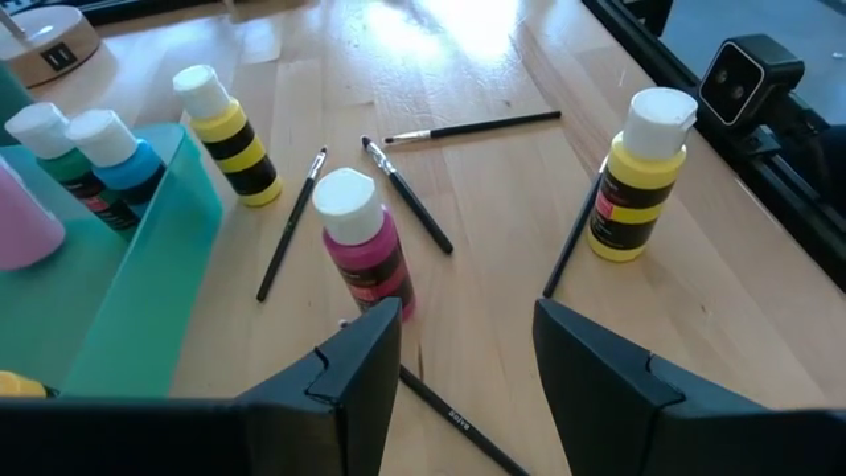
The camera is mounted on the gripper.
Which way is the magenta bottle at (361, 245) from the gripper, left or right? left
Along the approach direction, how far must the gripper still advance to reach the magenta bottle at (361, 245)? 8.0 centimetres
